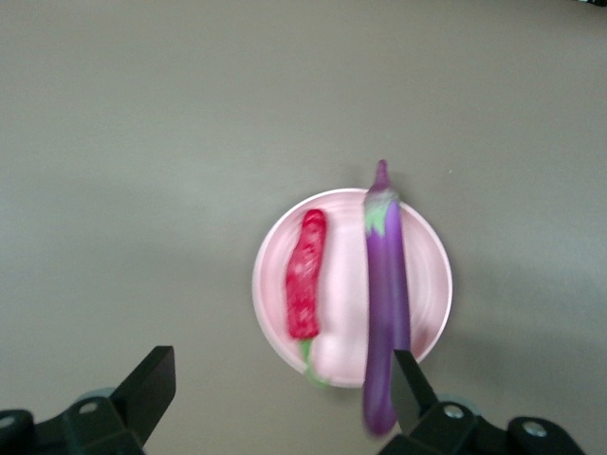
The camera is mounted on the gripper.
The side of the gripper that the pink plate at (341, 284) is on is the right.
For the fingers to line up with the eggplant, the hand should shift three inches right.
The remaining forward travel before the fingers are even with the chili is eight inches.
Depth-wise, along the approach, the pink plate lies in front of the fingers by nine inches.
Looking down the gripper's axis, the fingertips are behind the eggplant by six inches.
